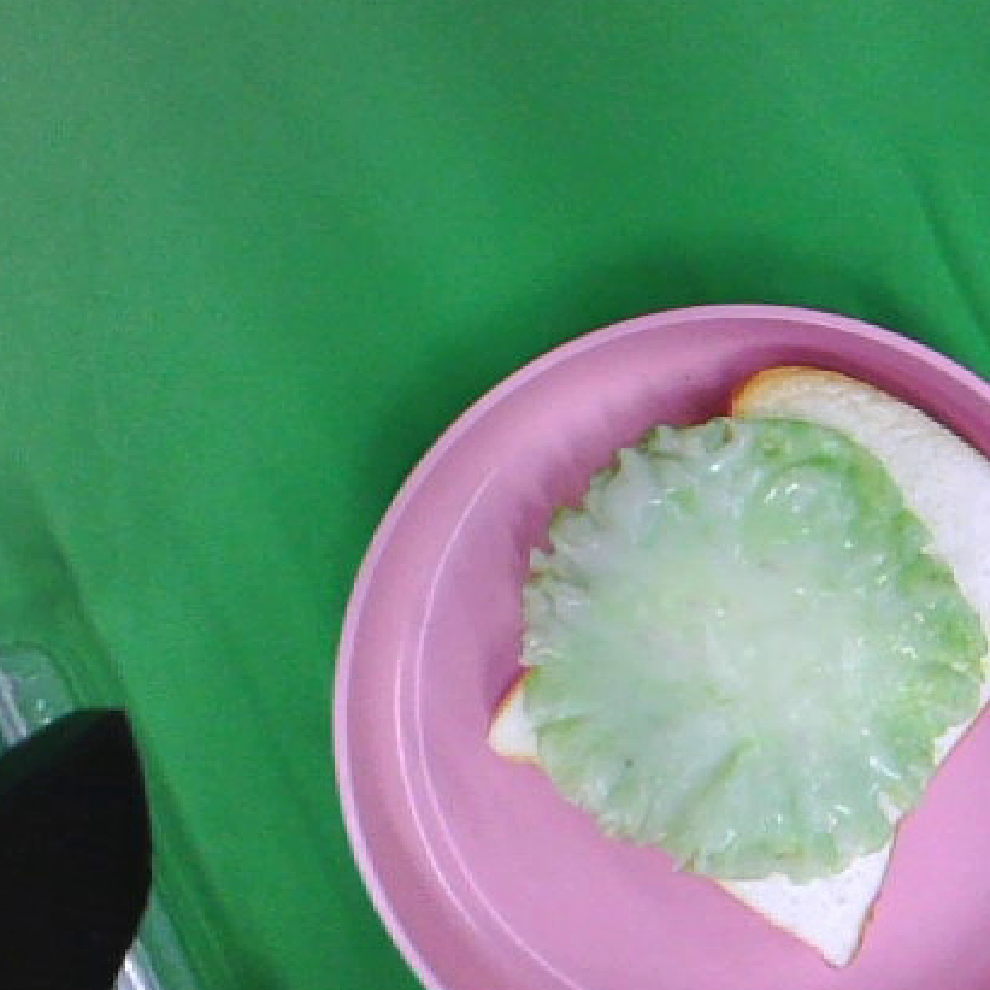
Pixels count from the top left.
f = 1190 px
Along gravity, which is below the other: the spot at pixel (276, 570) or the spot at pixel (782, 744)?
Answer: The spot at pixel (276, 570).
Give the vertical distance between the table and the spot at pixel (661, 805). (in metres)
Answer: 0.030 m.
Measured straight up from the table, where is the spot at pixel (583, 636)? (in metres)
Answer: 0.027 m.
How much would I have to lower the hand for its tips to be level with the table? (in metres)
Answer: 0.205 m.
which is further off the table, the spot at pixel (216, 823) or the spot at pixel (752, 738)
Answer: The spot at pixel (752, 738).
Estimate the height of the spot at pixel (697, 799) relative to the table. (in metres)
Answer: 0.029 m.
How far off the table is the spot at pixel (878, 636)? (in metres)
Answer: 0.028 m.
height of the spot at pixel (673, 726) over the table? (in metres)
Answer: 0.028 m.
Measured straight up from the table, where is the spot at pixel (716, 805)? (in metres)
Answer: 0.029 m.
